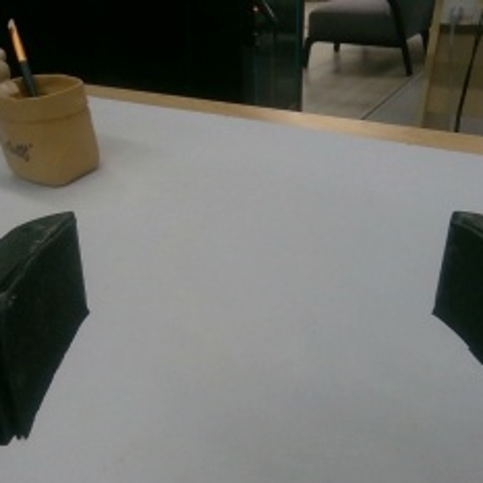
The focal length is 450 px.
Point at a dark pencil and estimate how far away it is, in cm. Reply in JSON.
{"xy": [23, 63], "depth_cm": 39.1}
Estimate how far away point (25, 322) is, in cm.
7.7
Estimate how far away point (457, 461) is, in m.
0.17
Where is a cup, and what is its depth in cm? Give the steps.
Location: (44, 121)
Endpoints: (1, 140), (92, 120)
Span in the image = √((92 − 1)² + (140 − 120)²) = 93 px
Real span ≈ 7.7 cm
Depth = focal length × real span / span in the image = 450 × 7.7 / 93 = 37.3 cm
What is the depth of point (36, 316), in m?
0.08
